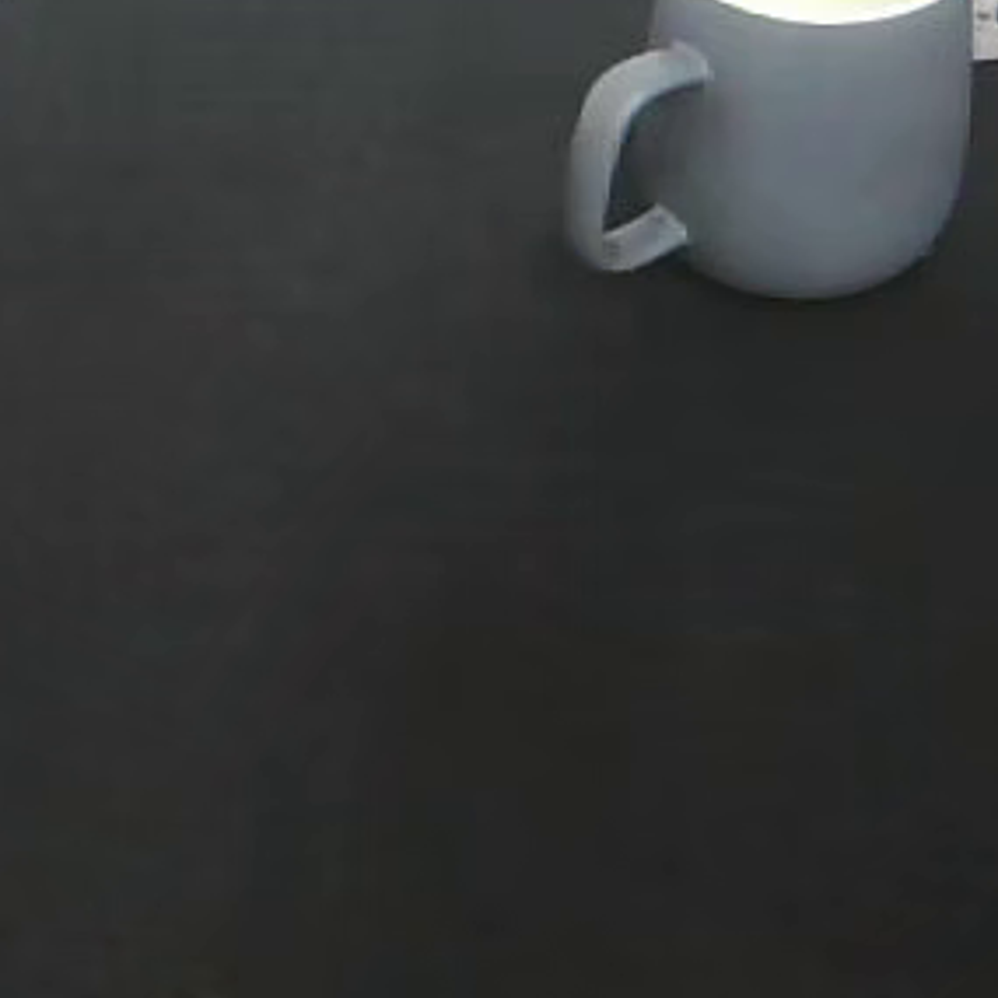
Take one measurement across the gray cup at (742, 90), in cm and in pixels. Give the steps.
Actual size ≈ 9.6 cm
Edge pixels: (596, 83), (967, 101)
Apparent size = √((967 - 596)² + (101 - 83)²) = 371 px
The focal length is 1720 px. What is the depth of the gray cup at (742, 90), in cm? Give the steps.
Depth = focal length · actual size / apparent size = 1720 · 9.6 / 371 = 44.5 cm
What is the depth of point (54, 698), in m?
0.362
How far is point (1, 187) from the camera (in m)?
0.489
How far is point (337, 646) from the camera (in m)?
0.373
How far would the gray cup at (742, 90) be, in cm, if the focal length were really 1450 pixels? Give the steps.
Depth = focal length · actual size / apparent size = 1450 · 9.6 / 371 = 37.5 cm
